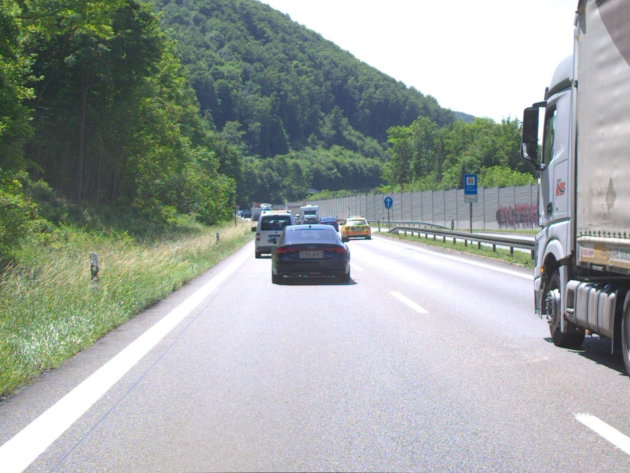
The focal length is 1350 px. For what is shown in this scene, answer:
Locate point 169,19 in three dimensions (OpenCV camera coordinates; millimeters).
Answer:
(-8260, -12229, 76268)

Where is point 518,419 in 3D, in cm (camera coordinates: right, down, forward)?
(156, 139, 1036)

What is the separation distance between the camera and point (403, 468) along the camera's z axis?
8.34 m

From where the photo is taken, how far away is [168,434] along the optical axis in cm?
964

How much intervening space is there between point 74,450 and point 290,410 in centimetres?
226

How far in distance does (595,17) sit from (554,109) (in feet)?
6.67

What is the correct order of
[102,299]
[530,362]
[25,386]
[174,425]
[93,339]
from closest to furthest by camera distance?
[174,425] < [25,386] < [530,362] < [93,339] < [102,299]

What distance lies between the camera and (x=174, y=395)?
11.8 meters

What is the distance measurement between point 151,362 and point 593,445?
636 centimetres

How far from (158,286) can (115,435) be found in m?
13.9

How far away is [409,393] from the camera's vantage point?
38.8ft

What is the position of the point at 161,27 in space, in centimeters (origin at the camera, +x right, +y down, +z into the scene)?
(-865, -1168, 7592)

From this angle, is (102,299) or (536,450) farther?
(102,299)

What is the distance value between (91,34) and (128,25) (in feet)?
9.07

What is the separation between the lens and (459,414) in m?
10.7

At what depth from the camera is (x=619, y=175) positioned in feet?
43.9

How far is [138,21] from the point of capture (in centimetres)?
7397

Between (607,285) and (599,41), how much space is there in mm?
2645

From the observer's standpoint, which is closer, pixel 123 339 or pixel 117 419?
pixel 117 419

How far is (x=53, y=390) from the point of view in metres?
12.1

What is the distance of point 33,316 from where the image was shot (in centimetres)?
1525

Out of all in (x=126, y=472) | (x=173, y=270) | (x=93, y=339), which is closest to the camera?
(x=126, y=472)
